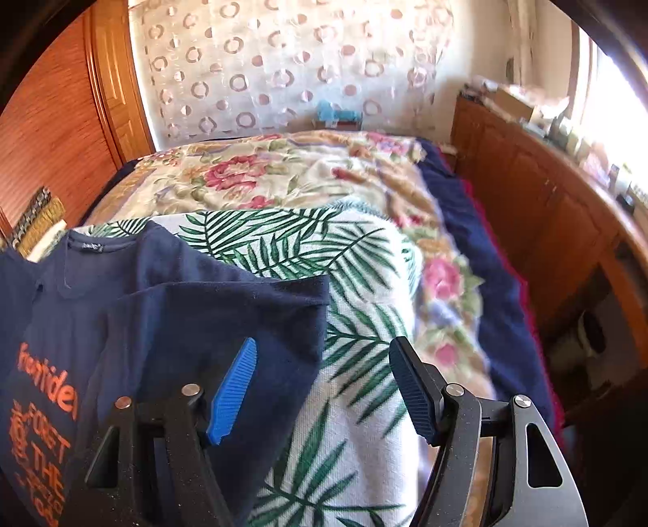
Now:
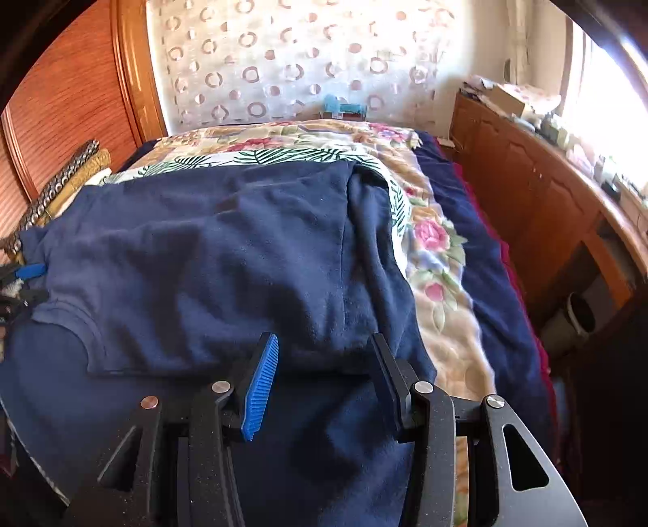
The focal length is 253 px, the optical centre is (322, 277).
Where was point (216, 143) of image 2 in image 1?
[199, 162]
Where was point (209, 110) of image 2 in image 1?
[197, 122]
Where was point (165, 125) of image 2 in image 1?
[151, 139]
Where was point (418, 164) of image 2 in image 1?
[424, 182]
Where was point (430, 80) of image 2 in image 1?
[429, 82]
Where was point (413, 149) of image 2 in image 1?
[416, 163]
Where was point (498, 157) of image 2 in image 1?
[505, 166]
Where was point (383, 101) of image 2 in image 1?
[380, 107]
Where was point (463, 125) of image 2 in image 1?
[465, 129]
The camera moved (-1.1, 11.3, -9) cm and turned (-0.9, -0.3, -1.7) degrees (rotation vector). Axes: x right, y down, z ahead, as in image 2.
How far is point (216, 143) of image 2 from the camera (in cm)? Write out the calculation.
Same point in image 1: (199, 162)
Lens distortion: too large to triangulate
Estimated depth ≈ 102.4 cm
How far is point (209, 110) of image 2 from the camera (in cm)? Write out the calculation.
Same point in image 1: (197, 122)
Lens distortion: too large to triangulate
Estimated depth ≈ 158.6 cm
